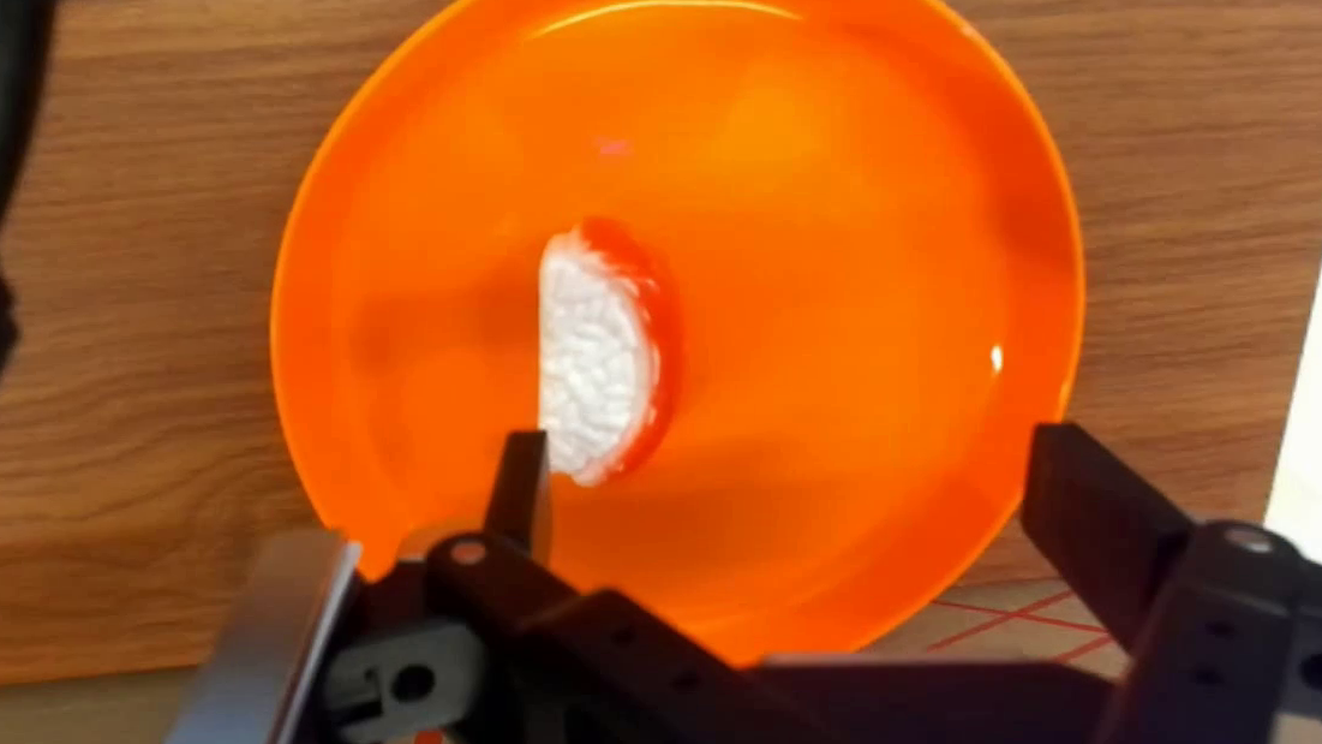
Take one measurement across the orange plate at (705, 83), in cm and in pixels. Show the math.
True size ≈ 18.1 cm
Edges: (300, 189), (1073, 369)
Size in the image = √((1073 - 300)² + (369 - 189)²) = 794 px
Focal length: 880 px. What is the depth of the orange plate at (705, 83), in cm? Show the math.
Depth = focal length · true size / size in the image = 880 · 18.1 / 794 = 20.1 cm
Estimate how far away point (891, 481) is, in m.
0.24
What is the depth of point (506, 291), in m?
0.21
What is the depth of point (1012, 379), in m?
0.23
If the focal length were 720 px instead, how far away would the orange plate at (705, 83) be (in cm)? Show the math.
Depth = focal length · true size / size in the image = 720 · 18.1 / 794 = 16.4 cm
